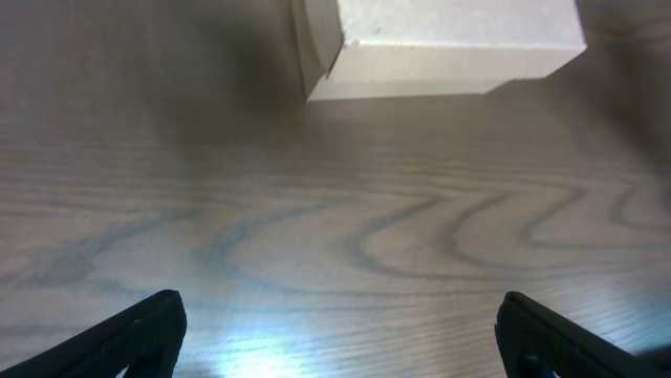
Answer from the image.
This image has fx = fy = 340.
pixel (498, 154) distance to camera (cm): 35.0
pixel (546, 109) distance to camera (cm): 37.7
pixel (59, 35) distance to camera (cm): 24.1
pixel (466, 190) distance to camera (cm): 33.3
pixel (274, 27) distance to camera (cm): 29.0
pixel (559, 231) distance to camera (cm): 36.5
